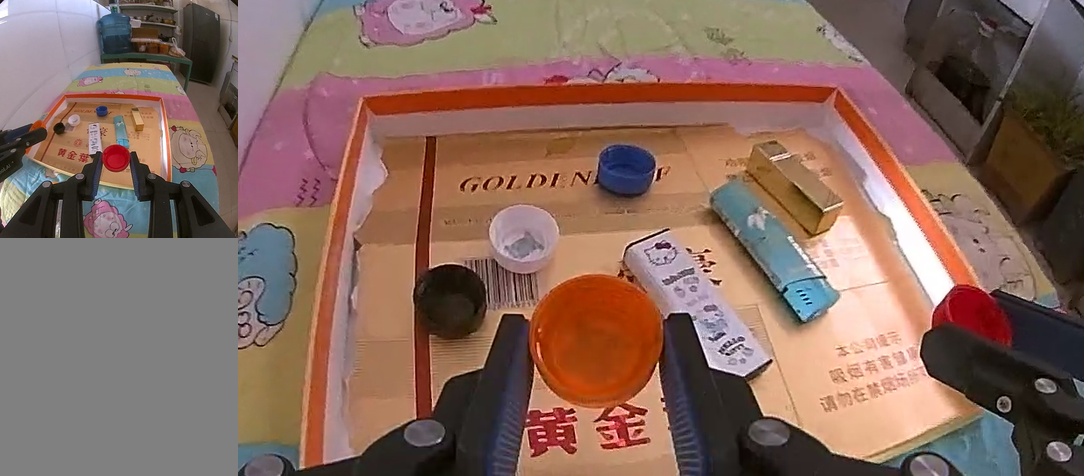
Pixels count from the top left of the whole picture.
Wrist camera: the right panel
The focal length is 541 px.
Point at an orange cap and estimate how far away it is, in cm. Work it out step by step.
Position in the image: (595, 339)
Opposite edges: (596, 273), (596, 408)
Size in pixels = 408 - 273 = 135 px
True size: about 3.1 cm
Depth = focal length * true size / size in pixels = 541 * 3.1 / 135 = 12.4 cm
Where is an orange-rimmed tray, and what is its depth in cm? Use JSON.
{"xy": [605, 101], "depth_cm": 30.9}
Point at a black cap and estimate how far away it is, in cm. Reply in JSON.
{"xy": [450, 300], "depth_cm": 20.8}
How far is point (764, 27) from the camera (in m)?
0.462
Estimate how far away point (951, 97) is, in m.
1.286
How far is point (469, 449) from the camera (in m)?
0.075
